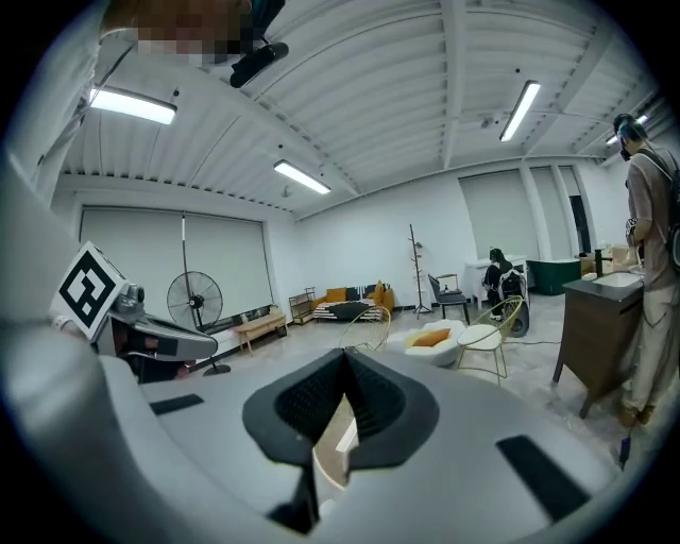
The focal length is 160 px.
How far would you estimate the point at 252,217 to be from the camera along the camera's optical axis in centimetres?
312.1

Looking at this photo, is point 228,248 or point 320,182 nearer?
point 320,182

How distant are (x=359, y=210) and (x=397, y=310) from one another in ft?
7.905

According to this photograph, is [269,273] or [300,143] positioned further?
[269,273]

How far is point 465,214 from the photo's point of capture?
265.0cm

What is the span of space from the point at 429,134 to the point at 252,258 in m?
4.033

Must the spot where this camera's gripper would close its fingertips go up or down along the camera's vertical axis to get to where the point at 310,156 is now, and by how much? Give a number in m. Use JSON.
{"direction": "up", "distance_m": 1.645}

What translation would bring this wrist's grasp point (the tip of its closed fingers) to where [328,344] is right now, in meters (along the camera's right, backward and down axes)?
(-0.223, -2.246, 1.103)

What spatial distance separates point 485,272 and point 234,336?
14.644 feet

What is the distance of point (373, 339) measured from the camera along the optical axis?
2.259 metres

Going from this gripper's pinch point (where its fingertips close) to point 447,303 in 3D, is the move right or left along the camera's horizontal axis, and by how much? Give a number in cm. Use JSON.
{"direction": "right", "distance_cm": 140.2}

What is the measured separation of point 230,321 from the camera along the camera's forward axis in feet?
8.456

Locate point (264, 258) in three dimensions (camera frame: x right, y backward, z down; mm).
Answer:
(-1834, -3476, -266)

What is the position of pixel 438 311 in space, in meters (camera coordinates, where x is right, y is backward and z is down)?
(1.782, -2.730, 0.786)

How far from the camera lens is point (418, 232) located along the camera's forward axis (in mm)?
3079

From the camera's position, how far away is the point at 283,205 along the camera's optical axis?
3651mm

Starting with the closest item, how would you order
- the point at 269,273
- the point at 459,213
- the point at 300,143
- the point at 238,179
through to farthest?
the point at 300,143 < the point at 238,179 < the point at 459,213 < the point at 269,273

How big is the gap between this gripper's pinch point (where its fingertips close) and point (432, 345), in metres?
1.558

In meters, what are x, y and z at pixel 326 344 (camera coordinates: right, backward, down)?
(-0.265, -2.368, 1.165)

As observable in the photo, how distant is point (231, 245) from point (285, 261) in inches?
51.01

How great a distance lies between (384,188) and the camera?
10.880 feet

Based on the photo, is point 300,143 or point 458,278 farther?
point 458,278

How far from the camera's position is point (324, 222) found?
397.1 cm

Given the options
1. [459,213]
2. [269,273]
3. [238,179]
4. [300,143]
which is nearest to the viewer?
[300,143]

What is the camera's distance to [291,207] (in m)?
3.904

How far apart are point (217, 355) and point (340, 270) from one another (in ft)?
9.967

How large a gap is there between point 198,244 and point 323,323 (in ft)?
9.603
